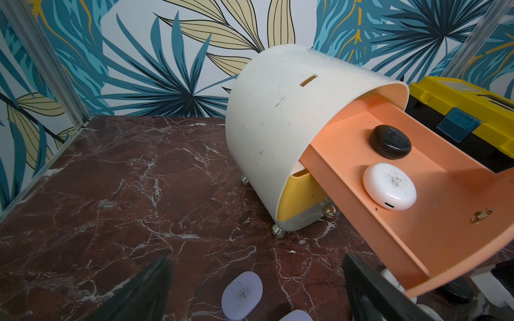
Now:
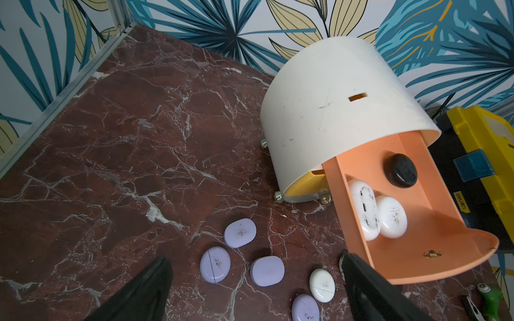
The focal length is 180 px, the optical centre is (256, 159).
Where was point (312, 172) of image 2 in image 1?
[294, 176]
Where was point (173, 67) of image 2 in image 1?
[134, 140]
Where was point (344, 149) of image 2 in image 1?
[315, 132]
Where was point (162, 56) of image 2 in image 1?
[122, 134]
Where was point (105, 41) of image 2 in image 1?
[64, 141]
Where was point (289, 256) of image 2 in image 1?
[316, 302]
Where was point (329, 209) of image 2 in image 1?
[341, 223]
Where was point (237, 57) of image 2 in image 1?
[199, 114]
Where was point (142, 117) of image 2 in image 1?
[102, 199]
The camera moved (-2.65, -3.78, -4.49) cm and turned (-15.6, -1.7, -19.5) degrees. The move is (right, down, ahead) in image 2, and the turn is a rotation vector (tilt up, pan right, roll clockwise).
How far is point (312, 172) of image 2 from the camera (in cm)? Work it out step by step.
Same point in image 1: (294, 176)
Lens distortion: small
With the camera's turn undone = (294, 176) rotated by (15.6, 1.7, 19.5) degrees = (300, 140)
Disparity in y = 140 - 172 = -32 px
Pixels from centre = 140 - 159 = -19 px
Depth = (focal length * move down - pixels from centre * move ahead) / disparity = (180 * (-3.78) - (-19) * (-4.49)) / (-32) = (-680.4 - 85.31) / (-32) = -765.71 / (-32) = 23.9 cm
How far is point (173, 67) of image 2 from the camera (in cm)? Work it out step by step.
Same point in image 1: (134, 140)
Lens distortion: small, but non-square pixels can throw off triangulation
Depth by eye ≈ 47.0 cm
